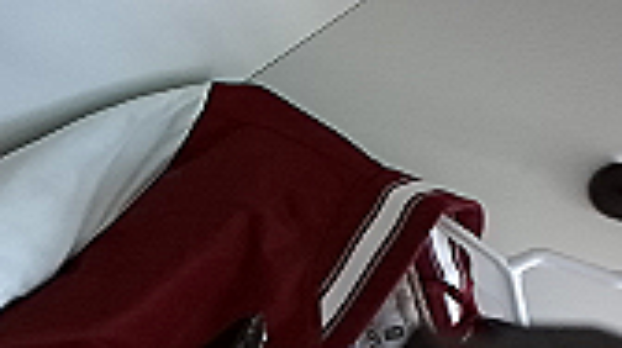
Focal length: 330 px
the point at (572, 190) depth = 23.4cm
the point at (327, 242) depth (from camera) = 20.8cm
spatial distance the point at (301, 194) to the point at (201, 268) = 7.8cm
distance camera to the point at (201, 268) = 20.7cm
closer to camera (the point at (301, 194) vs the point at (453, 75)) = The point at (301, 194)
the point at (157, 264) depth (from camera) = 20.9cm
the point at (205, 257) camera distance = 20.6cm
